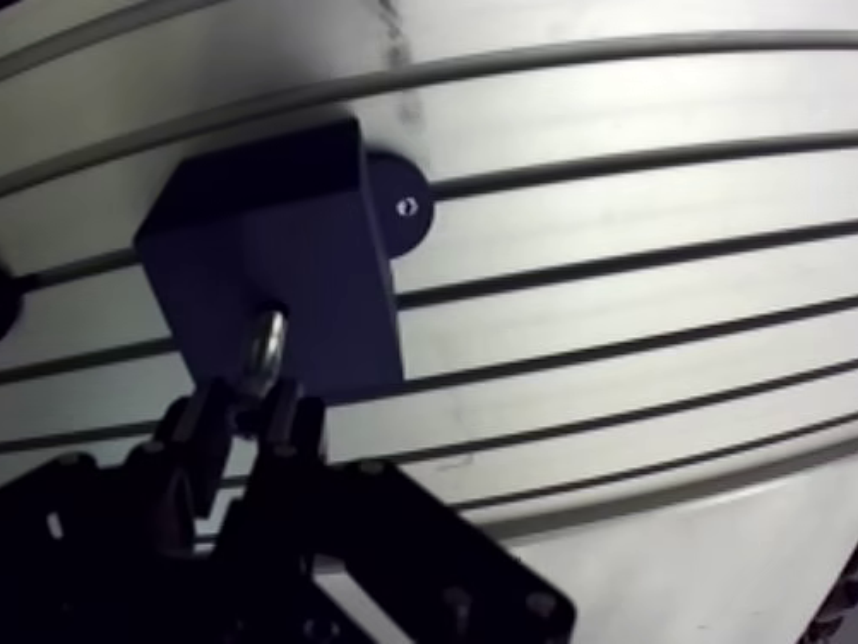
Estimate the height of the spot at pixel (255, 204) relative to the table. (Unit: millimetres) It's 65 mm up.
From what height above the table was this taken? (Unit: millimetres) The camera is at 248 mm.
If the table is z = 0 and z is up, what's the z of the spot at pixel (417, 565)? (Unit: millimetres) It's 185 mm up.
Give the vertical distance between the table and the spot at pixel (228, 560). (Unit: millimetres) Its height is 190 mm.
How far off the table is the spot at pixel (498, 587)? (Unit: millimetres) It's 193 mm up.
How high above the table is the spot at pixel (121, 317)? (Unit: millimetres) Its height is 0 mm.
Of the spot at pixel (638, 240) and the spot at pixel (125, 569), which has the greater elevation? It's the spot at pixel (125, 569).
